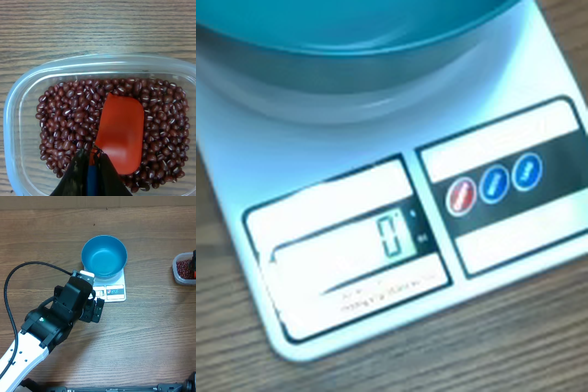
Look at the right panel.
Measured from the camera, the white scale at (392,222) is 27.8 centimetres away.
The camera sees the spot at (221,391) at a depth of 27.0 centimetres.
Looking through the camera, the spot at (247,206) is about 27.2 centimetres away.
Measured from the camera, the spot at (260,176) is 27.6 centimetres away.
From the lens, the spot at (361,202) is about 27.8 centimetres away.
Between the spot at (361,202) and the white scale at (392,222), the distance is 1.4 centimetres.
